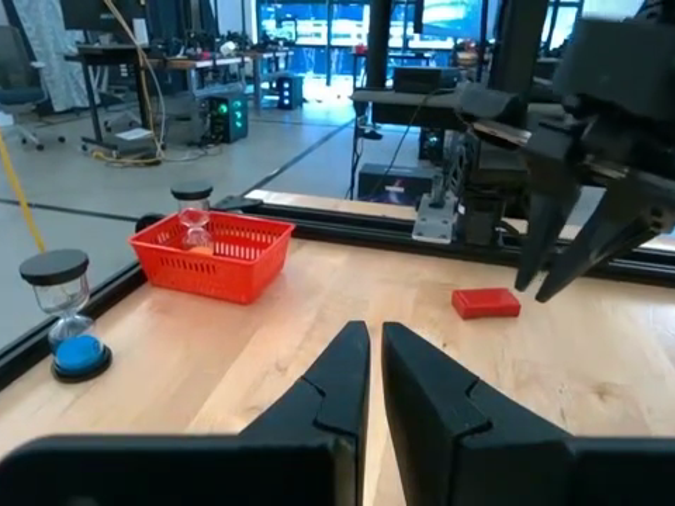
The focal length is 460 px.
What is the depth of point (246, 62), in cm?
477.9
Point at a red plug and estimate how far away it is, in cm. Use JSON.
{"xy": [483, 302], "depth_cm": 46.7}
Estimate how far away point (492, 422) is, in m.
0.061
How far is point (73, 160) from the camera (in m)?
3.831
